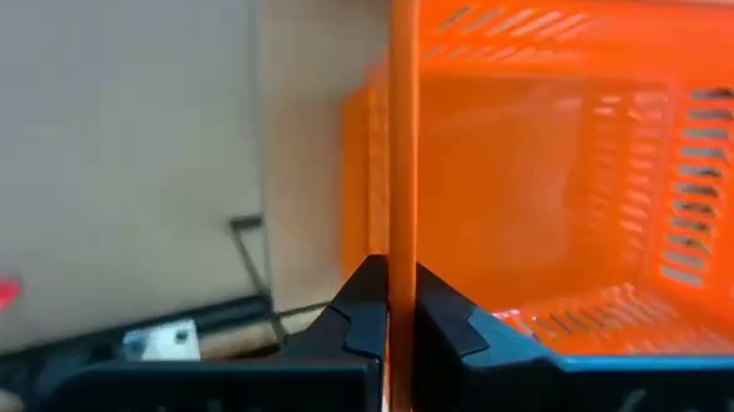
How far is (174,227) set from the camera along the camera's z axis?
12.28 inches

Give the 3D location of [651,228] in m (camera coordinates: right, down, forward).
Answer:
(0.148, 0.012, 0.212)

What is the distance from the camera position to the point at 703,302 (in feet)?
0.638

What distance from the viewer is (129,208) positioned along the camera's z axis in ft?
0.966

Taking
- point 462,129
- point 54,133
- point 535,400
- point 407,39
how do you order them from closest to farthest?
point 535,400 < point 407,39 < point 462,129 < point 54,133

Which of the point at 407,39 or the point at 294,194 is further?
the point at 294,194

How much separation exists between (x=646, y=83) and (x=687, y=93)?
0.018m

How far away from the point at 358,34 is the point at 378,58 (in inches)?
0.57

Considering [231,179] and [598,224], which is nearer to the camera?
[598,224]

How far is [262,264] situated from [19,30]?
0.226 m

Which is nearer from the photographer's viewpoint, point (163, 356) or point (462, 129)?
point (462, 129)

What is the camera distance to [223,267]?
337mm

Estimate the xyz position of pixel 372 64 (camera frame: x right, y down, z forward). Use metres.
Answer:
(0.003, -0.068, 0.196)

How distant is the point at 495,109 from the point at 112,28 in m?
0.251

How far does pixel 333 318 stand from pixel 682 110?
212 mm

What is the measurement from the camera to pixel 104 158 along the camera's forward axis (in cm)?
28.0

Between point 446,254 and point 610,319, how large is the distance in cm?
8.8

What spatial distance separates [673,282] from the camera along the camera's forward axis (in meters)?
0.206

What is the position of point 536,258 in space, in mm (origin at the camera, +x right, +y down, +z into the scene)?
(86, 27, 207)

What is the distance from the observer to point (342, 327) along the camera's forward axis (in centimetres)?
6.6

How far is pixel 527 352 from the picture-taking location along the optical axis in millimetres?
60

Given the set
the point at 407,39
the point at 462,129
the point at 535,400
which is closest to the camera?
the point at 535,400

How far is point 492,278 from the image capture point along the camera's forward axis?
0.659 feet
